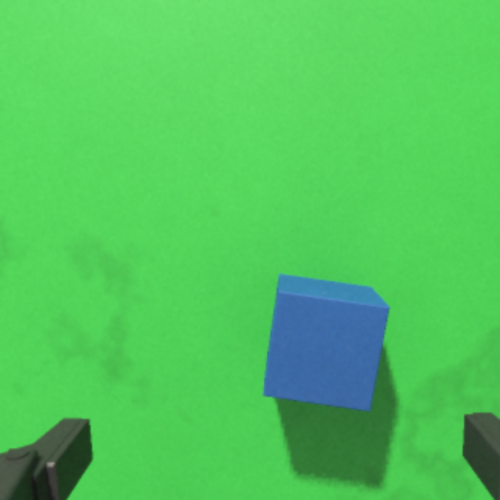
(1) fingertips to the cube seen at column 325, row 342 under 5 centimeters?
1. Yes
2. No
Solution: 1
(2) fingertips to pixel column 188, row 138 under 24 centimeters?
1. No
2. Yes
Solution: 2
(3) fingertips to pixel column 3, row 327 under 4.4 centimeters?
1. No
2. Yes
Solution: 1
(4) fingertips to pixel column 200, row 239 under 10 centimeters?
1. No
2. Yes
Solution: 2
